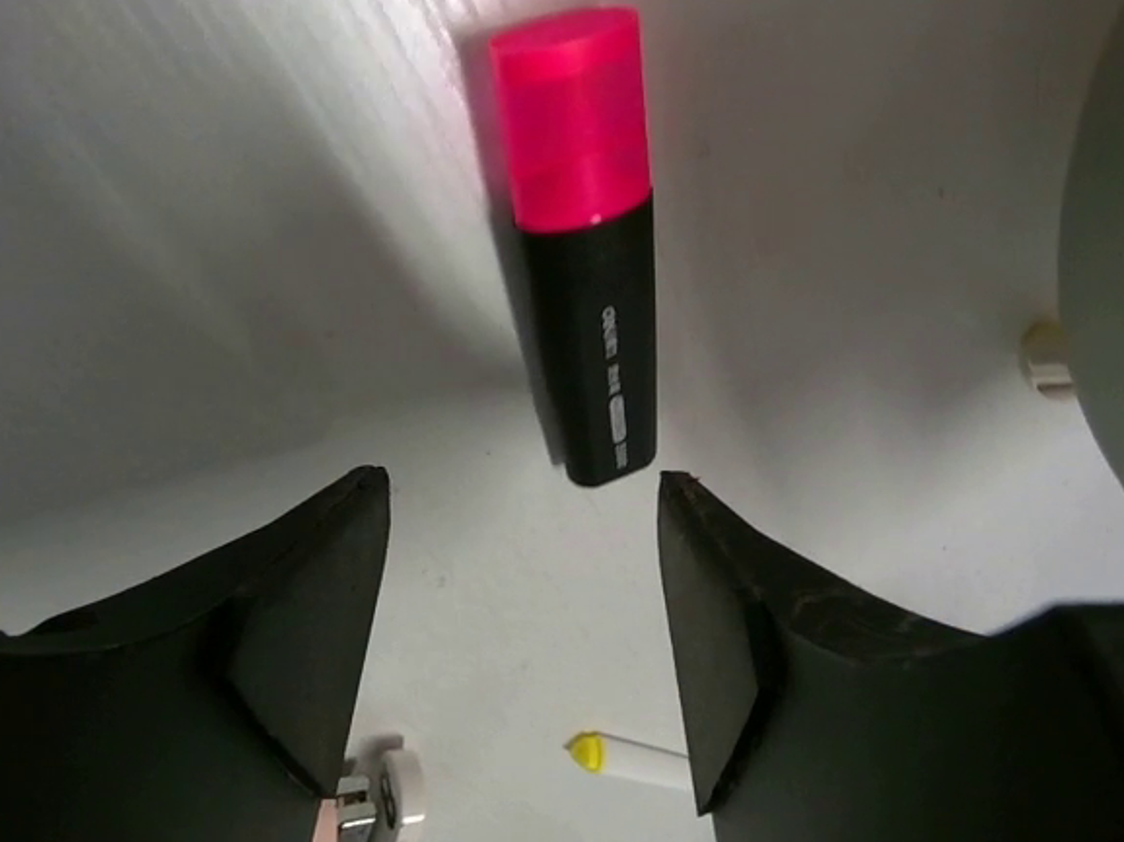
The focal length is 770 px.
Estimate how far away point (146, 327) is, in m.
0.134
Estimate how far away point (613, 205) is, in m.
0.137
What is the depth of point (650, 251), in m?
0.150
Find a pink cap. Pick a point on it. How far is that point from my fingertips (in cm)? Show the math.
Where the fingertips would meet: at (519, 486), depth ~ 14.9 cm
Pink cap: at (568, 70), depth ~ 12.1 cm
Ahead = object depth - fingertip depth = 12.1 - 14.9 = -2.8 cm
Right of the fingertips ~ 0.9 cm
Down from the fingertips ~ -6.9 cm
Distance = sqrt(ahead**2 + right**2 + down**2) = sqrt((-2.8)**2 + 0.9**2 + (-6.9)**2) = 7.5 cm
